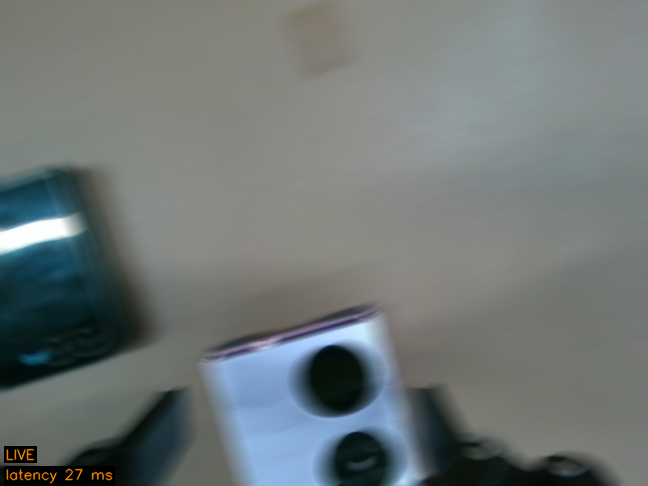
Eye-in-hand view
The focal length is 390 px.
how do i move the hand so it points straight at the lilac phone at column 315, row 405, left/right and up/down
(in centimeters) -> 0.5 cm right, 0.5 cm down.
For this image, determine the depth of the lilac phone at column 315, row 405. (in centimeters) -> About 16.5 cm.
